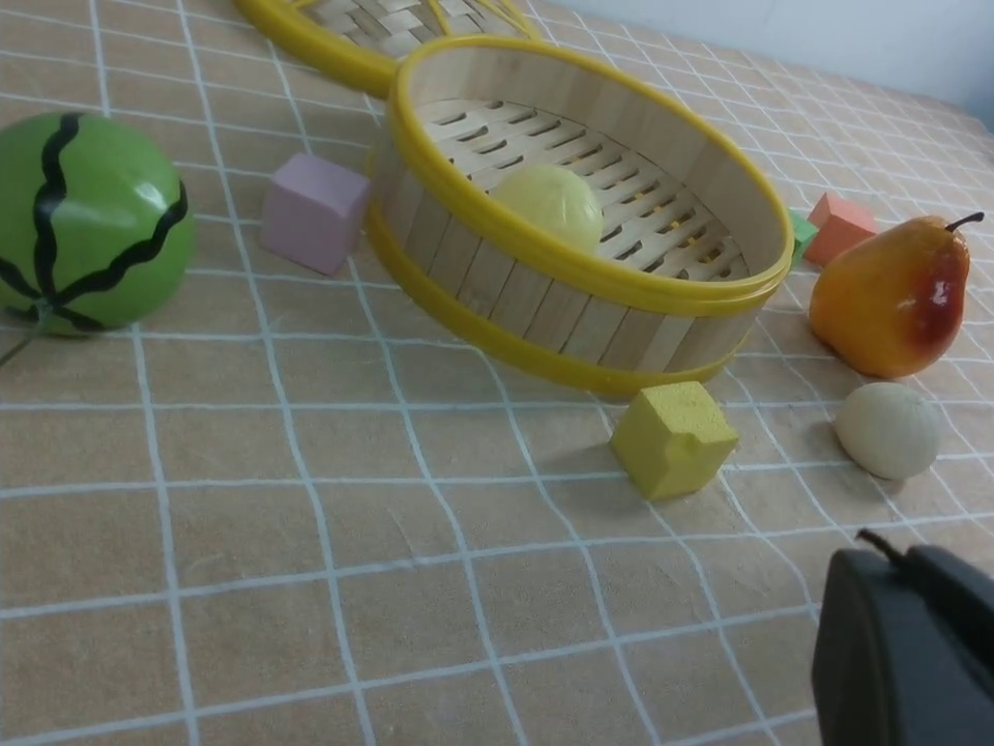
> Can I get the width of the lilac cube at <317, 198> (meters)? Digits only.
0.042
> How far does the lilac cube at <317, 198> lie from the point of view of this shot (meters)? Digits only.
0.403
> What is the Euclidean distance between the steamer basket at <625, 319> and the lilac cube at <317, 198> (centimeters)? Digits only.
14.4
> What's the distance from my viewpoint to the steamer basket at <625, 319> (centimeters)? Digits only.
41.2
